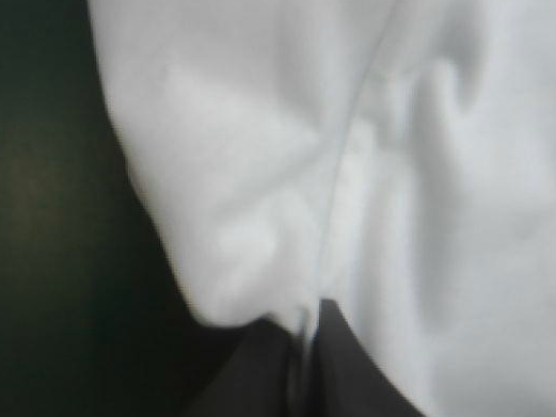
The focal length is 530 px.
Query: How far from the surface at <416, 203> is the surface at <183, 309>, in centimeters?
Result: 6.5cm
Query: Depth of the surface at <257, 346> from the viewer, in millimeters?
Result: 94mm
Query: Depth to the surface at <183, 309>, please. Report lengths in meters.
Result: 0.137m
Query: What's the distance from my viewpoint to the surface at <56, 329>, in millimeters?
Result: 138mm
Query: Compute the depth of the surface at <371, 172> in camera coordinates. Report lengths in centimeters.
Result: 13.1cm
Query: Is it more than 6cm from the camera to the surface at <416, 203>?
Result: yes
